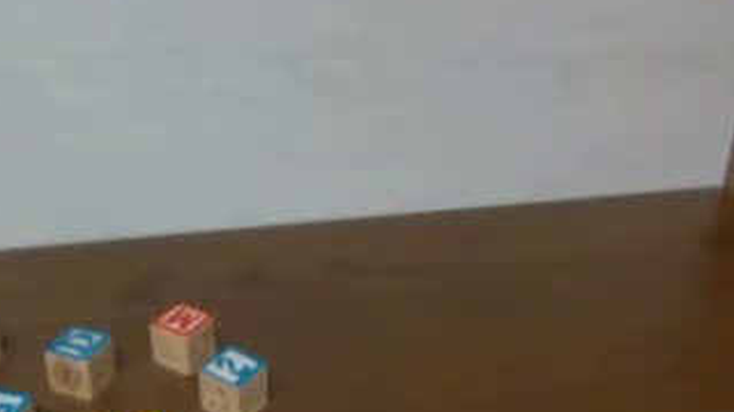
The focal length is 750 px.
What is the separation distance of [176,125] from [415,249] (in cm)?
21.6

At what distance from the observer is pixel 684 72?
0.701 metres

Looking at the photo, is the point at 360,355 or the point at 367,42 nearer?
the point at 360,355

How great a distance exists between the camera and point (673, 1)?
0.672 metres

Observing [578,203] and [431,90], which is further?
[578,203]

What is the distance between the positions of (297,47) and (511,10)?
0.175 m

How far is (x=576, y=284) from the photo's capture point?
57.3 centimetres

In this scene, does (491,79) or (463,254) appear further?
(491,79)

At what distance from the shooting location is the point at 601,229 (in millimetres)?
659

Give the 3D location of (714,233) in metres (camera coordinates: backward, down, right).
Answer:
(-0.656, 0.024, 0.278)

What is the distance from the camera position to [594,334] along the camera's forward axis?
513 mm

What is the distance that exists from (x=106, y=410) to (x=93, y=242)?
22.3 cm

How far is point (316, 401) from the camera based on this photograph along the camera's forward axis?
435 millimetres

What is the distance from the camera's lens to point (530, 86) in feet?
2.179

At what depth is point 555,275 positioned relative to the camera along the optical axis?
586mm

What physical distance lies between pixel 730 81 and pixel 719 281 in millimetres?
219

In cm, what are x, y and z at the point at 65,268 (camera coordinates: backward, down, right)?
(-56.0, 4.8, -23.7)

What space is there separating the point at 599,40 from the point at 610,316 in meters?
0.250

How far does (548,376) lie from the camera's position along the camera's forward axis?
471 millimetres

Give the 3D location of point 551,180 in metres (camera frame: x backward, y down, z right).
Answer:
(-0.707, -0.021, 0.161)

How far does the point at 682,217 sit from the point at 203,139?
410mm

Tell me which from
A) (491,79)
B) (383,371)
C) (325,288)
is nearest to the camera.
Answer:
(383,371)

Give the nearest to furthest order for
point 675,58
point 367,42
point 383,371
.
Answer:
point 383,371 → point 367,42 → point 675,58
